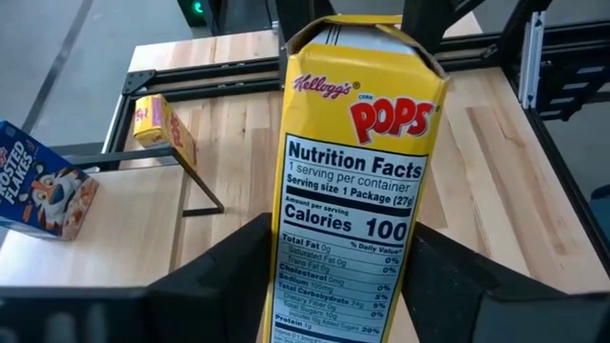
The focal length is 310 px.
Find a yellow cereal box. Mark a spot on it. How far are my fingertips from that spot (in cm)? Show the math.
Where the fingertips would meet: pixel (335, 228), depth ≈ 11.0 cm
Yellow cereal box: pixel (367, 81), depth ≈ 7.0 cm
Ahead = object depth − fingertip depth = 7.0 − 11.0 = -4.0 cm
Right of the fingertips ≈ 0.4 cm
Down from the fingertips ≈ -4.0 cm
Total distance = √(ahead² + right² + down²) = √((-4.0)² + 0.4² + (-4.0)²) = 5.7 cm
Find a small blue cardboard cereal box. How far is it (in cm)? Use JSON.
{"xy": [48, 190], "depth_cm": 29.9}
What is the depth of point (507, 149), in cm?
50.4
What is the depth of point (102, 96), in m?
1.86
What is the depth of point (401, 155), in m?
0.07
